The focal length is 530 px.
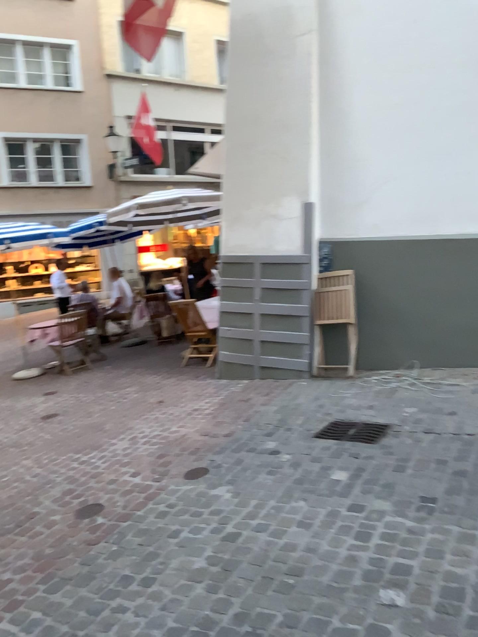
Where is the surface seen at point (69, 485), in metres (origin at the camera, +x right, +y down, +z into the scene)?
(-1.15, 1.19, 3.64)

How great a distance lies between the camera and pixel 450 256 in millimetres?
4766

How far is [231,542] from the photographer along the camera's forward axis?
261cm

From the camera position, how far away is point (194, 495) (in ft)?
10.5

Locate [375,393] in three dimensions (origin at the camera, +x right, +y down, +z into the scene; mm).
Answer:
(1189, 704, 4578)

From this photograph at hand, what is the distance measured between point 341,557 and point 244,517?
2.10 feet

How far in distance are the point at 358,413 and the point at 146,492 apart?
5.81ft

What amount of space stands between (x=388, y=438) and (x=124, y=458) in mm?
1922

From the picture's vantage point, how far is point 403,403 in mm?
4230

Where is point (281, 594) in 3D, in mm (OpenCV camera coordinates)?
(178, 1162, 2178)

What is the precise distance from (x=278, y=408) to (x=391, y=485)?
5.61 ft

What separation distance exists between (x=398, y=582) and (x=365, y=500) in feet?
2.23

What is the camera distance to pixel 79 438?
460 cm

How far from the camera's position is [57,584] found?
8.22 ft

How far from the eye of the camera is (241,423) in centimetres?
434

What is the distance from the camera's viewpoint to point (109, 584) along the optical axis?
2.43 metres

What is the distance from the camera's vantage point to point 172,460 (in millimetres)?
3795
